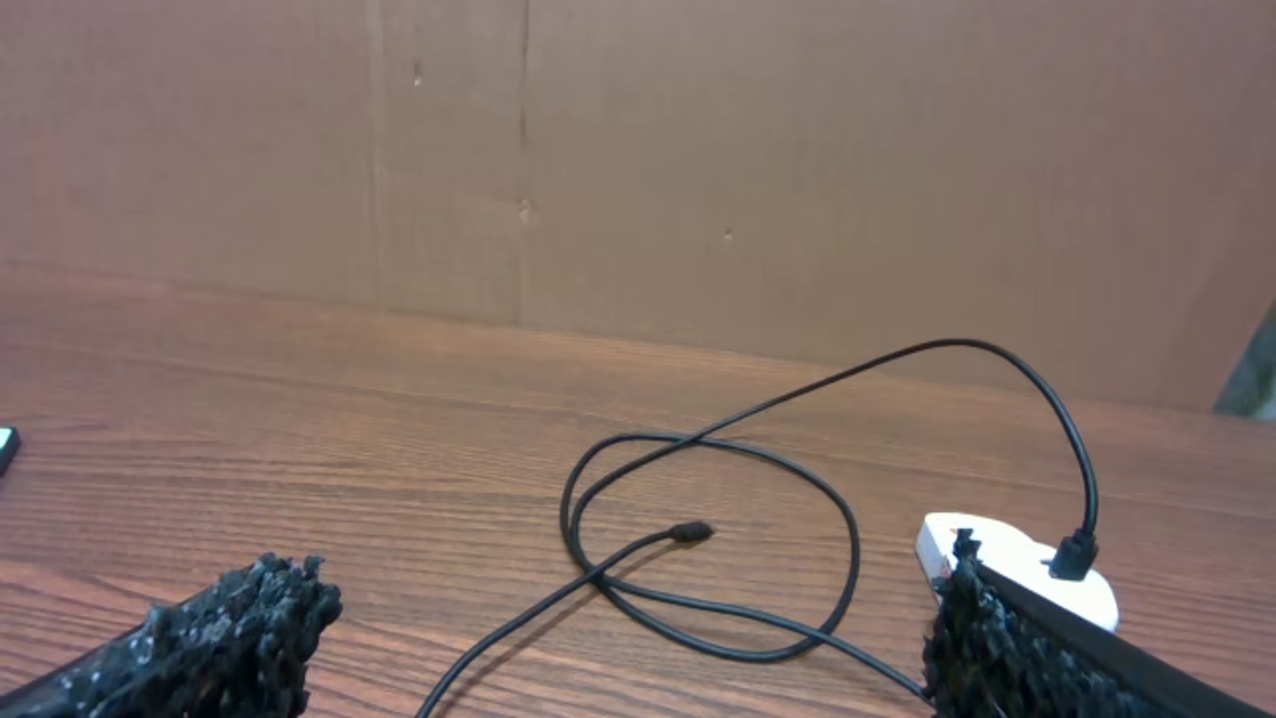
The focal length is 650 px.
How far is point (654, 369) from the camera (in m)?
0.584
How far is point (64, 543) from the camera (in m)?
0.341
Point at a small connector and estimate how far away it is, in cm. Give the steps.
Pixel: (1079, 547)
Opposite edges: (1063, 579), (1086, 533)
Size in pixels = sqrt((1086 - 1063)**2 + (579 - 533)**2) = 51 px
Real size ~ 2.4 cm
Distance from the camera = focal length * real size / size in pixels = 650 * 2.4 / 51 = 30.6 cm
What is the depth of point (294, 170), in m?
0.622
